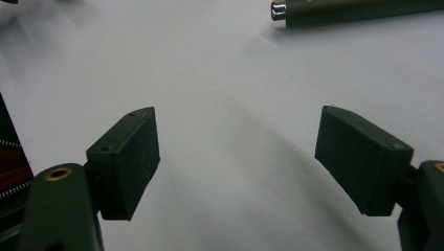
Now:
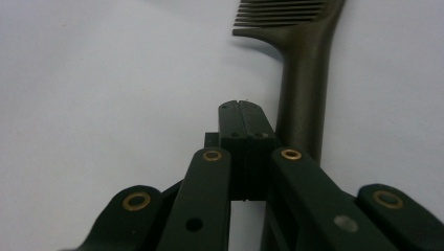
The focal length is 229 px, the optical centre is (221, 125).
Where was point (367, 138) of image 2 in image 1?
out of view
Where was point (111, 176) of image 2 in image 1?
[252, 62]
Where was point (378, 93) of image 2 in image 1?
out of view
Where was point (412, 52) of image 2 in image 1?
out of view
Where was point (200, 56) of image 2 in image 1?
out of view
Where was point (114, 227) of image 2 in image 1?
on the gripper
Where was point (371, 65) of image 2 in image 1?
out of view
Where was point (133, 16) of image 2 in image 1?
out of view
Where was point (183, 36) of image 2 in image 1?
out of view
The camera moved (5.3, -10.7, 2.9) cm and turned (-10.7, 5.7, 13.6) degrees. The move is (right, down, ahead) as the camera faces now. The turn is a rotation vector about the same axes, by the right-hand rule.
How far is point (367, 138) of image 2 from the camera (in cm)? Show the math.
Same point in image 1: out of view, so can't triangulate
Estimated depth ≈ 9.6 cm
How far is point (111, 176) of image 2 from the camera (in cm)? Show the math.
Same point in image 1: (252, 62)
Lens distortion: small
Corrected for the turn = (252, 62) rotated by (10.7, -5.7, -13.6) degrees = (209, 10)
Shift in y = 10 - 176 = -166 px
Pixels from centre = 10 - 125 = -115 px
Depth = (focal length · move down - pixels from centre · move ahead) / shift = (229 · (-10.7) - (-115) · 2.9) / (-166) = (-2450.3 - (-333.5)) / (-166) = -2116.8 / (-166) = 12.8 cm
